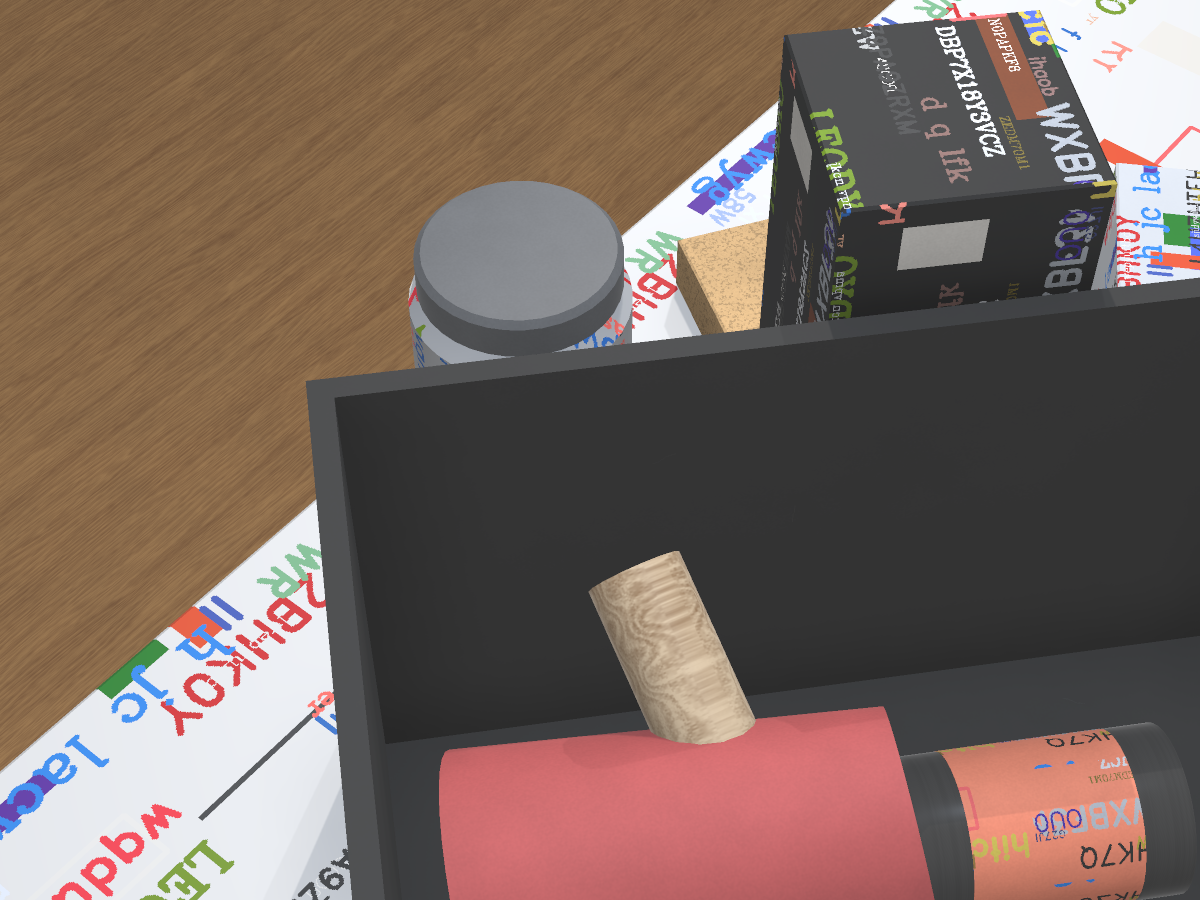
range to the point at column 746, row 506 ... 61 cm
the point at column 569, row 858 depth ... 49 cm
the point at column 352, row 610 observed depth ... 50 cm
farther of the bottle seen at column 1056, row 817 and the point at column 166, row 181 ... the point at column 166, row 181
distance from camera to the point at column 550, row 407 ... 56 cm
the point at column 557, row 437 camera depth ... 57 cm
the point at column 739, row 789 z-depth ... 50 cm
